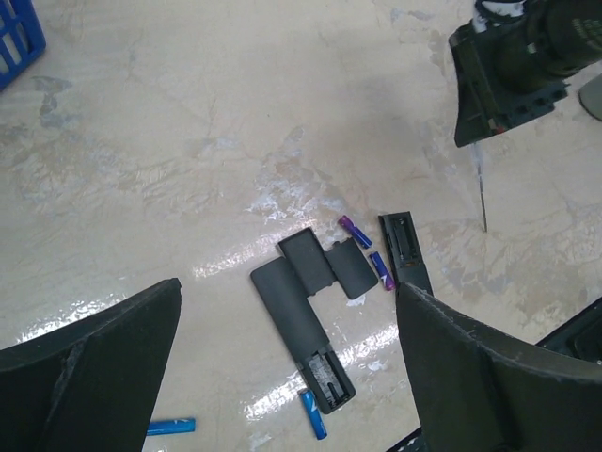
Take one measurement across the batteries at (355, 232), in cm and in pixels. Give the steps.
Actual size: about 4.3 cm
Edge pixels: (340, 218), (370, 247)
Apparent size = sqrt((370 - 340)^2 + (247 - 218)^2) = 42 px
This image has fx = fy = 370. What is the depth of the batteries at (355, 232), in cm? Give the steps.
Distance from the camera = focal length * actual size / apparent size = 370 * 4.3 / 42 = 37.9 cm
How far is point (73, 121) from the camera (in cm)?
34.8
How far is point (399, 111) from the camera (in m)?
0.452
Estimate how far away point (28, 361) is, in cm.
7.1
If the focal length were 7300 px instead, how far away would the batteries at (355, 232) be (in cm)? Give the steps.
Distance from the camera = focal length * actual size / apparent size = 7300 * 4.3 / 42 = 747.4 cm
